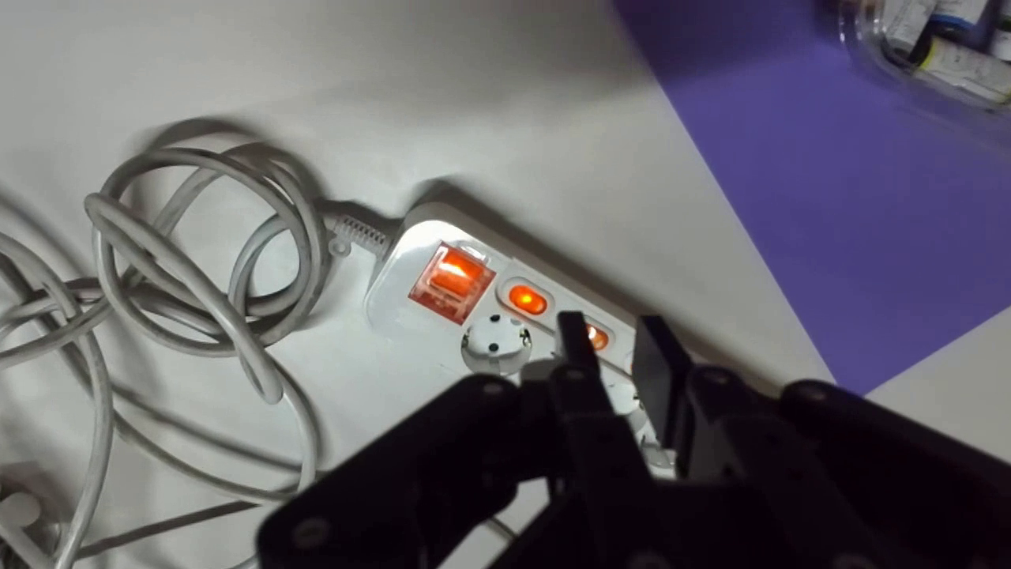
> Estimate the real-world distance between the large orange switch seen at (454, 277) and the end button seen at (528, 299).
1.6 inches
> Find the true width of the large orange switch.
1.3 inches
> Depth reading at the end button?
11.9 inches
